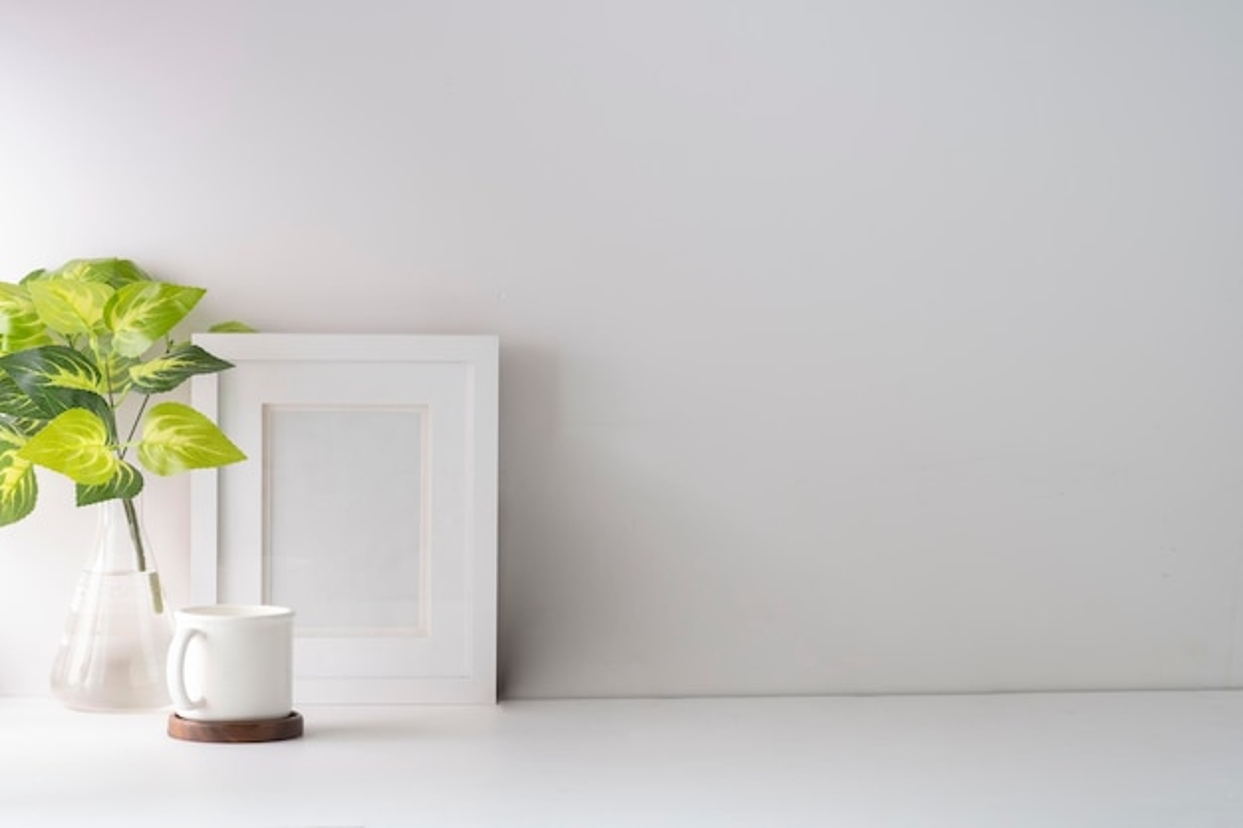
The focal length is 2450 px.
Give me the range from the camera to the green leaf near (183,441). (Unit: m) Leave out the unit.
1.848
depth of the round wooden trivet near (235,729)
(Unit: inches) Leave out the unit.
69.7
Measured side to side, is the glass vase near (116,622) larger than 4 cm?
Yes
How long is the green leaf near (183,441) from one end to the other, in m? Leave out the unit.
0.078
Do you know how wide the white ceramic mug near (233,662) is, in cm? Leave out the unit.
9.1
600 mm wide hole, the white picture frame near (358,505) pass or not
Yes
